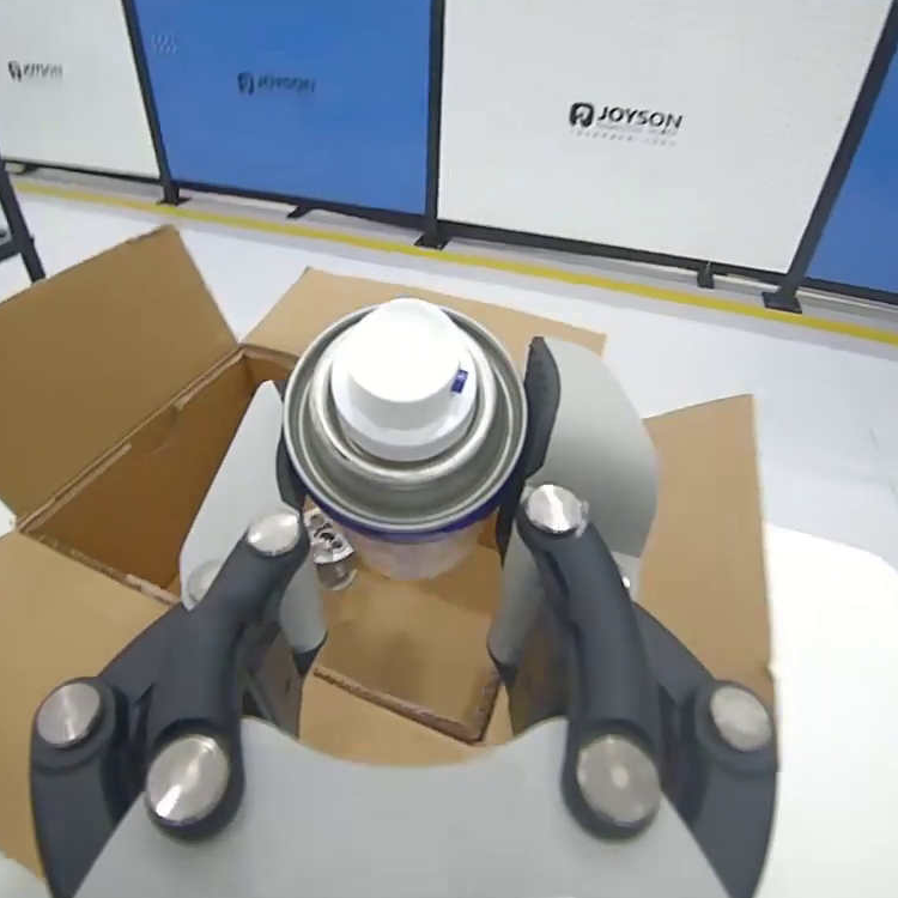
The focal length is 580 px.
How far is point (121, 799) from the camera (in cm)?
6.5
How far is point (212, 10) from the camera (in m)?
2.451
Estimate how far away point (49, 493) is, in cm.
37.6
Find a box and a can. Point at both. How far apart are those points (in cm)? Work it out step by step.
Box: pixel (98, 398), depth ≈ 40.9 cm
Can: pixel (407, 406), depth ≈ 8.6 cm
Difference across the image ≈ 23.1 cm
Depth difference = 40.9 - 8.6 = 32.3 cm
Straight-line distance = √(difference across the image² + depth difference²) = √(23.1² + 32.3²) = 39.7 cm
